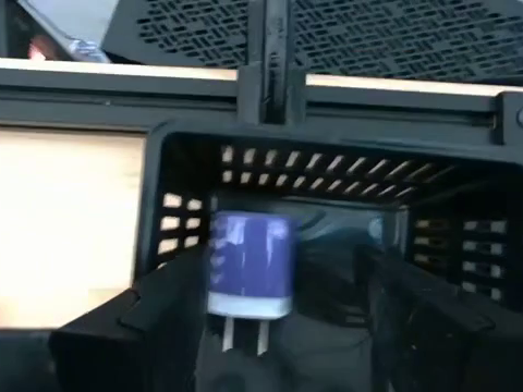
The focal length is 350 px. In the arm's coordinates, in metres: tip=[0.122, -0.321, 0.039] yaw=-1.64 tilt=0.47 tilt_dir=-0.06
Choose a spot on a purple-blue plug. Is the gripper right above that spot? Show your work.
Purple-blue plug: pixel (248, 270)
Where the gripper would land: (279, 255)
Gap right in the picture ≈ -0.010 m
Gap up in the picture ≈ -0.005 m
Picture right, in the arm's axes = (cos(yaw), sin(yaw)) = (cos(-1.64), sin(-1.64)) = (-0.069, -0.998)
Picture up, in the arm's axes = (-sin(yaw), cos(yaw)) = (0.998, -0.069)
Move = gap right · picture right + gap up · picture up = -0.010 · (-0.069, -0.998) + (-0.005) · (0.998, -0.069) = (-0.004, 0.010) m
Goal = tip + move = (0.122, -0.321) + (-0.004, 0.010) = (0.118, -0.311) m
Distance to move = √((-0.004)² + 0.010²) = 0.011 m
Lined up (within 0.02 m)? 0.011 < 0.02, so yes
